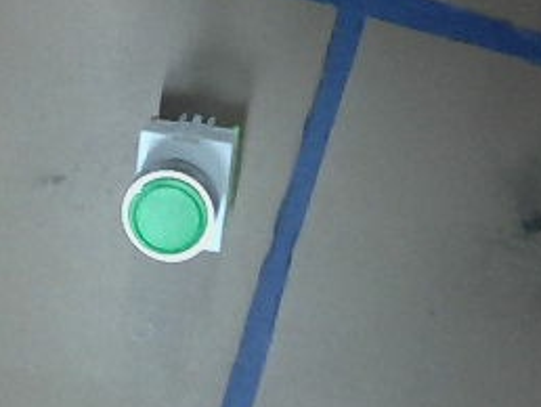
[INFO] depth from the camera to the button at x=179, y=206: 11.2 inches
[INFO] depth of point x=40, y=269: 13.9 inches
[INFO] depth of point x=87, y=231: 13.7 inches
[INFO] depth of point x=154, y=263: 13.8 inches
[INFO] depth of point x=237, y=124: 13.2 inches
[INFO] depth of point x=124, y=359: 14.3 inches
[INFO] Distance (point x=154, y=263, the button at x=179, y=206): 2.8 inches
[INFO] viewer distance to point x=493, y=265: 13.6 inches
